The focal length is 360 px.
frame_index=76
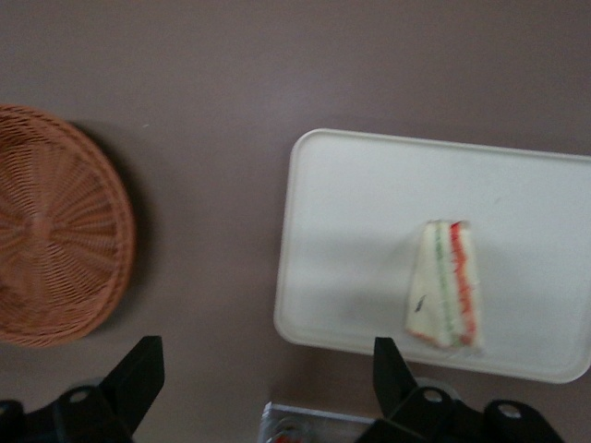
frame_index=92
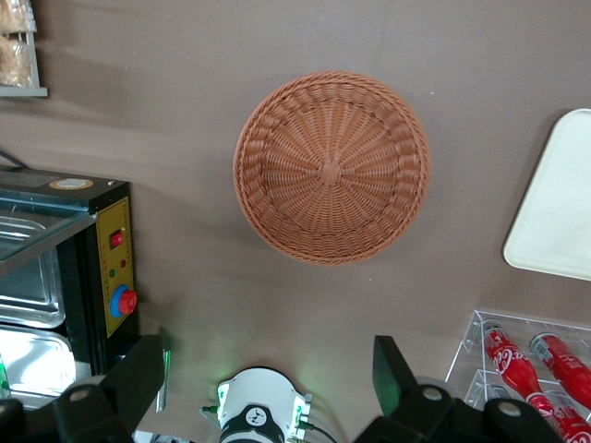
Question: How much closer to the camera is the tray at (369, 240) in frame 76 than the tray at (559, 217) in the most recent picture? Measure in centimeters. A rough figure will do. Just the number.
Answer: 15

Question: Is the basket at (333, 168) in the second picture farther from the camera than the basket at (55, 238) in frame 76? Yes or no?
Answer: Yes

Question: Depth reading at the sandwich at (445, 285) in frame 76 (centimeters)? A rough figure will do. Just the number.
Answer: 42

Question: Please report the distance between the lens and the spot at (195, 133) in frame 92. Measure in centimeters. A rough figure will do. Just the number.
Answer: 58

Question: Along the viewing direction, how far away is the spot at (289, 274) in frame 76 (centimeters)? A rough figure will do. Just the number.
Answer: 45

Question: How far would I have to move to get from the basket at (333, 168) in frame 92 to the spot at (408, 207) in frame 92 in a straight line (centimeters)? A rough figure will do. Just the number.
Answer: 13

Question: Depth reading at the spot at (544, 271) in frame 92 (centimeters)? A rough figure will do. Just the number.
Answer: 61

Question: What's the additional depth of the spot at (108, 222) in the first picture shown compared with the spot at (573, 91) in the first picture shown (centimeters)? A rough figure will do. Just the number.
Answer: 7

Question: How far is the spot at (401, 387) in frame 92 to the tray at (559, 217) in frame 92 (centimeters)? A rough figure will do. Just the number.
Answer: 62

